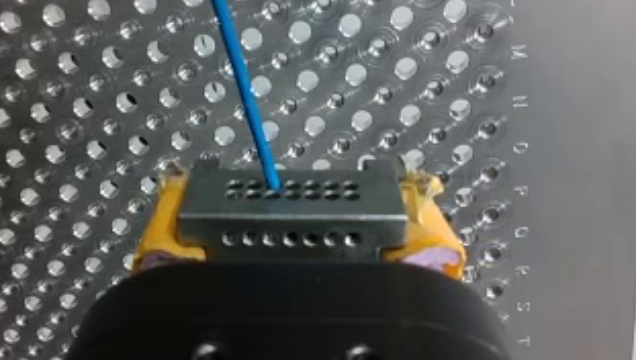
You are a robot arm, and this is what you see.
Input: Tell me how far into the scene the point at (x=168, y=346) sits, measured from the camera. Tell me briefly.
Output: 75 millimetres from the camera.
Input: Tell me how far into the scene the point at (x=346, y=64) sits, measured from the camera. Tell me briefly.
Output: 249 millimetres from the camera.
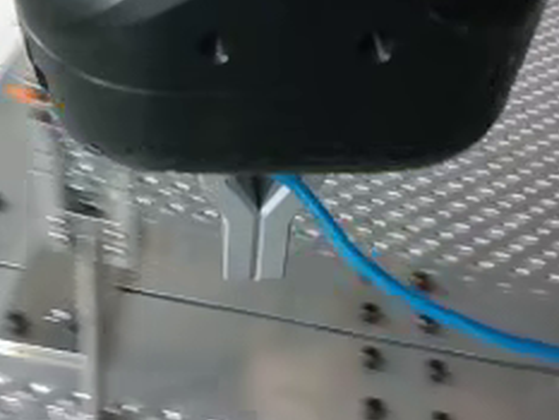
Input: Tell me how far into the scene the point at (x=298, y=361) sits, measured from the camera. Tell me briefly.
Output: 359 millimetres from the camera.
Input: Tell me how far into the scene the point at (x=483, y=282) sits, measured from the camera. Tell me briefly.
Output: 426 millimetres from the camera.
